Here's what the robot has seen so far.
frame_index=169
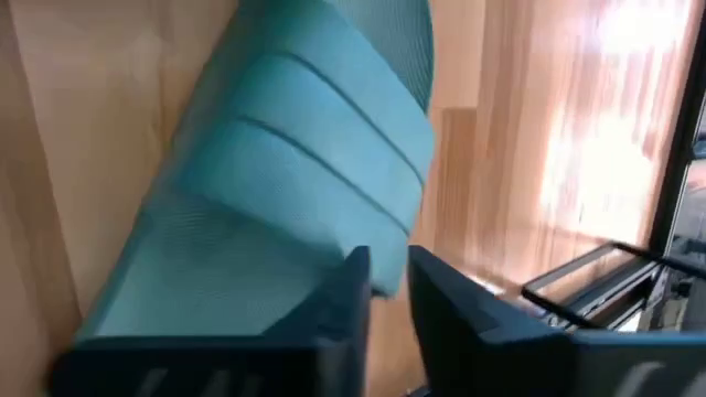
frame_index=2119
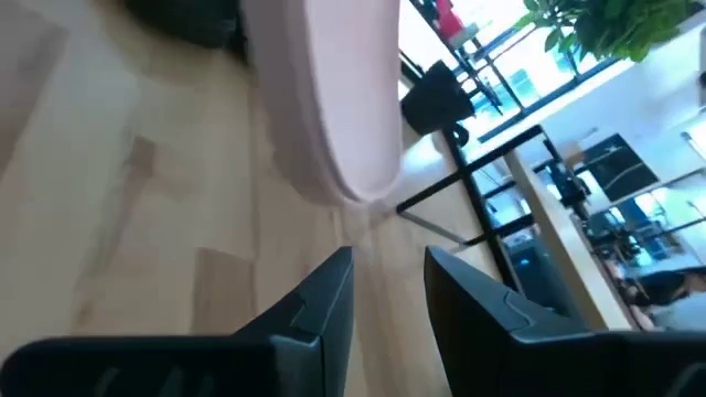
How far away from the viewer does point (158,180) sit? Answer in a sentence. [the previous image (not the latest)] It's about 130 millimetres away.
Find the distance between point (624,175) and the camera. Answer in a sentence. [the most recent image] I'd say 2615 millimetres.
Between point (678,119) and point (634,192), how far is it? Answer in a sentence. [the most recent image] The distance is about 1592 millimetres.
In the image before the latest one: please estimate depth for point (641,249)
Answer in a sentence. Point (641,249) sits about 409 millimetres away.
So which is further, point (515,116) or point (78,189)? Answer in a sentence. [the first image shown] My answer is point (515,116).
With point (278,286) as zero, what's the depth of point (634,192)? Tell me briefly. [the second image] About 2374 millimetres further away.
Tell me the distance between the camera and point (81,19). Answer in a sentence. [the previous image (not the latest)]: The camera is 111 millimetres from point (81,19).
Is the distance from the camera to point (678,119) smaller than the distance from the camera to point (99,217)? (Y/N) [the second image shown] N.
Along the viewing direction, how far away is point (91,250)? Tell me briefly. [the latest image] Around 160 millimetres.
